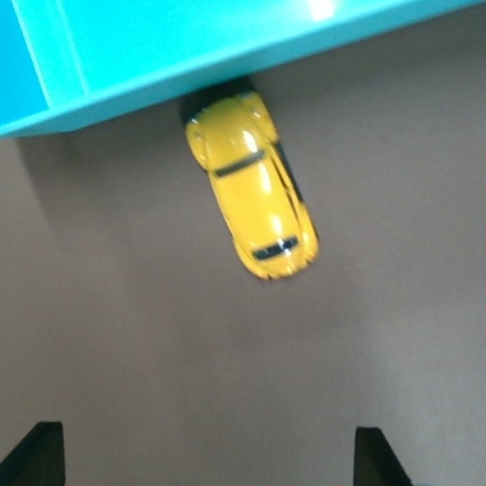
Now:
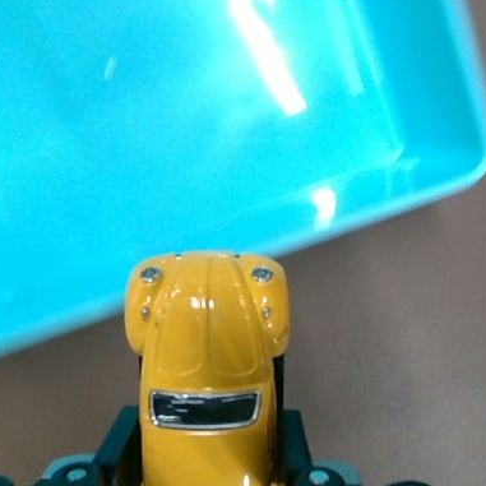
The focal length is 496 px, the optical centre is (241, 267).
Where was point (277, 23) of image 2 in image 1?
out of view
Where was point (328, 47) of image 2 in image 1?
out of view
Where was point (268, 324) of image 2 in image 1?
moved
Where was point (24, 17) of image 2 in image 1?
out of view
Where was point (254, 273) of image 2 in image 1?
moved
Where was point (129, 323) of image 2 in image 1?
moved
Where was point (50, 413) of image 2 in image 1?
[129, 256]
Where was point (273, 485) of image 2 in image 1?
moved
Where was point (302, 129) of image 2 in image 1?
out of view
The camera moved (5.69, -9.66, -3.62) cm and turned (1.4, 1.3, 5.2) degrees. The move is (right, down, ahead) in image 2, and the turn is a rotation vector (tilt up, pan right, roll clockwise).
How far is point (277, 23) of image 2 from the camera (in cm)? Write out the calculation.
In image 1: out of view, so can't triangulate
Depth by eye ≈ 28.5 cm
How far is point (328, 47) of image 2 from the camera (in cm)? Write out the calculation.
In image 1: out of view, so can't triangulate
Depth by eye ≈ 28.6 cm
